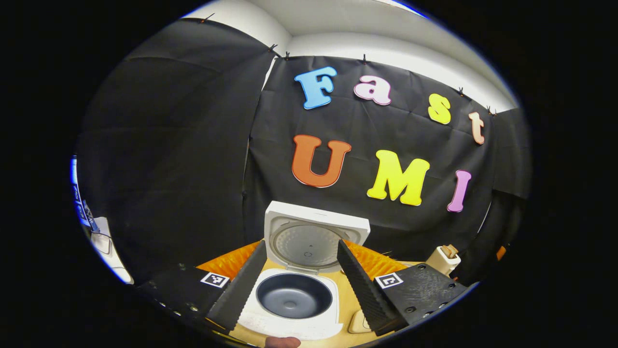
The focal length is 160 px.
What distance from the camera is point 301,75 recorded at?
76.9 cm

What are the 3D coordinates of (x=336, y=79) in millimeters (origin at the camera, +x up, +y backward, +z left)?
(647, -737, -168)

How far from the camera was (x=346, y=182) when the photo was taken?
0.793 metres

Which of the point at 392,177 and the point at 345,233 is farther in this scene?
the point at 392,177

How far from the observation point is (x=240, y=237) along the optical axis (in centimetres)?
89.9

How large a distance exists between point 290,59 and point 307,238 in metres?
1.176

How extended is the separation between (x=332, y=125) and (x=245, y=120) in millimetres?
490

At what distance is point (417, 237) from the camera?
0.689m

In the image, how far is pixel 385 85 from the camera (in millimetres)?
673

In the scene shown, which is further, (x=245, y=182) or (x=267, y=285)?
(x=245, y=182)

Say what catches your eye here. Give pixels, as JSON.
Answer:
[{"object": "rice cooker", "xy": [295, 295]}, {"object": "wooden table", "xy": [350, 302]}]

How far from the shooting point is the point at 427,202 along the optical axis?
0.683 meters

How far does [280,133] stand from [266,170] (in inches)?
10.17

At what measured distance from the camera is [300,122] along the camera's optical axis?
818mm

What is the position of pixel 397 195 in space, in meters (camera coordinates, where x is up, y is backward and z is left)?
(-0.125, -0.740, -0.487)

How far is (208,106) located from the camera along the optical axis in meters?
0.547

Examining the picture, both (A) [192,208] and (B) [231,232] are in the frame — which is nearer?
(A) [192,208]

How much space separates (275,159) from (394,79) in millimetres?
929
